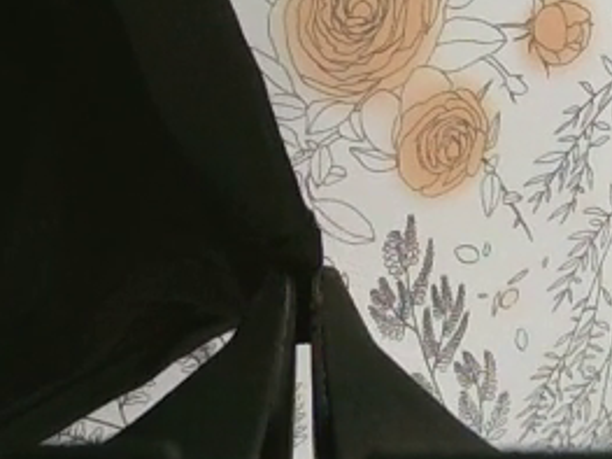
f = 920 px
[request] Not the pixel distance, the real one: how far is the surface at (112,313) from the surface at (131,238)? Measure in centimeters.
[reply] 1.7 cm
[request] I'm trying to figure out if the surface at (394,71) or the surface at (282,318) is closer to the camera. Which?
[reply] The surface at (282,318)
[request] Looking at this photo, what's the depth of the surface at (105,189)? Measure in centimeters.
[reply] 17.9 cm
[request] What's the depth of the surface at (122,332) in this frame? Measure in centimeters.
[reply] 19.2 cm
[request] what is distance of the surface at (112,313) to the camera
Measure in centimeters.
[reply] 19.0 cm
